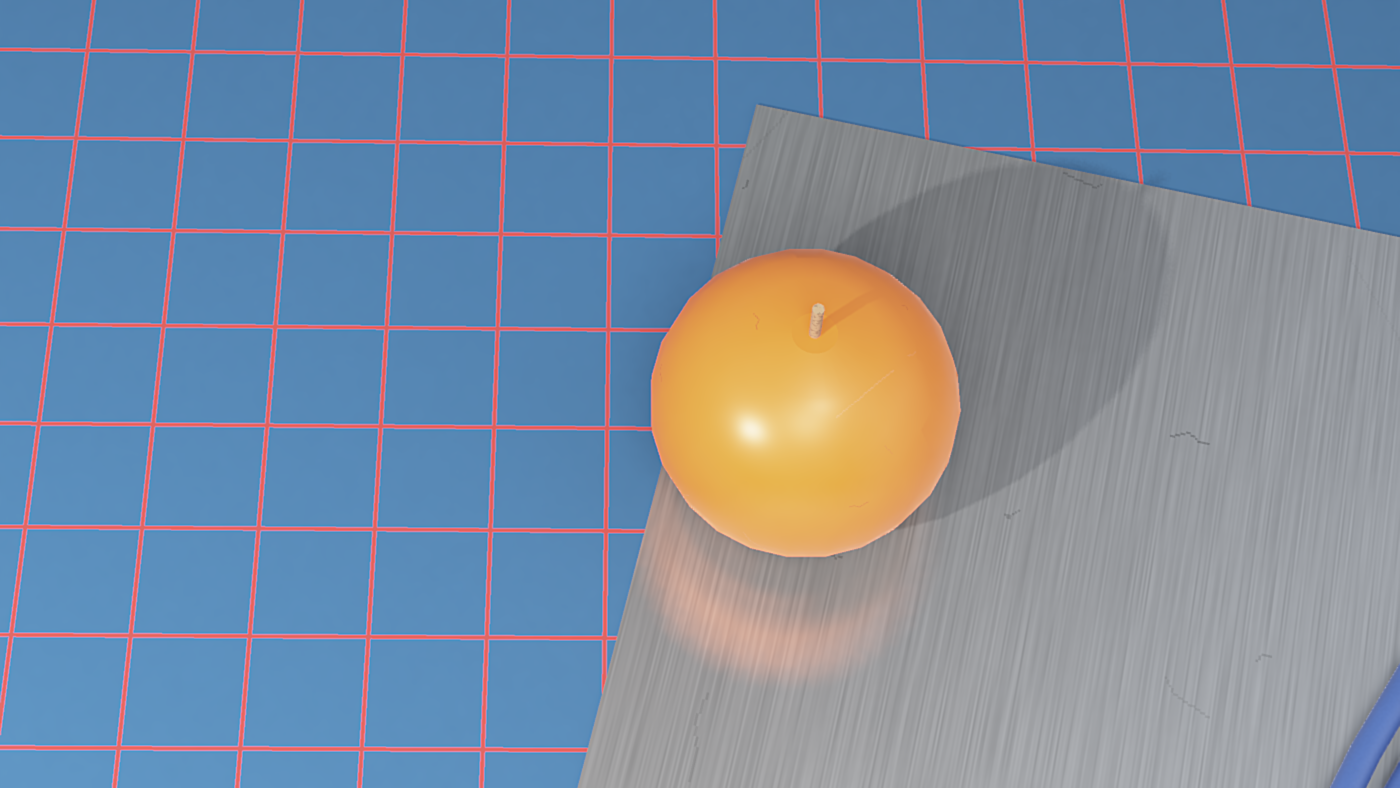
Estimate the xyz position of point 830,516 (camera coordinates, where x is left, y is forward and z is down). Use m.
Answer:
(-0.027, 0.523, 0.026)

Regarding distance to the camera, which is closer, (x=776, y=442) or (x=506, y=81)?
(x=776, y=442)

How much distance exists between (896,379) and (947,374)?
1.8cm

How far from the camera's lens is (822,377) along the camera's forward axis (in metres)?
0.515

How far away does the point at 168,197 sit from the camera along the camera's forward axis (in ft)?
1.978

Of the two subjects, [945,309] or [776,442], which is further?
[945,309]

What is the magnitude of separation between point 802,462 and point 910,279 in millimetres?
97

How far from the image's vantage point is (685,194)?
1.994ft

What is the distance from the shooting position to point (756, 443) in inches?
20.32

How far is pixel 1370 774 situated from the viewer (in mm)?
538

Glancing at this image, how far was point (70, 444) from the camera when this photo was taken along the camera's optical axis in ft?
1.874

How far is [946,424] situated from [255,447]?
0.160 metres

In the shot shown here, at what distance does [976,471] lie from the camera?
0.574 metres

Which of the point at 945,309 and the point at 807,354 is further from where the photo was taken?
the point at 945,309

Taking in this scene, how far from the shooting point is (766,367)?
1.694ft

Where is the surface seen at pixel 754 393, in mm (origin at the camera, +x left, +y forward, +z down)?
(-11, 516, 0)

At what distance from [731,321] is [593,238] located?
0.285 ft

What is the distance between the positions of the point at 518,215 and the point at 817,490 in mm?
126

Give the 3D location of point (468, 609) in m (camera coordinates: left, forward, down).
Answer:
(0.051, 0.555, 0.048)

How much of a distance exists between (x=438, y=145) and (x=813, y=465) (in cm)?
15.1

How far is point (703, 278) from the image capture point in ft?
1.959
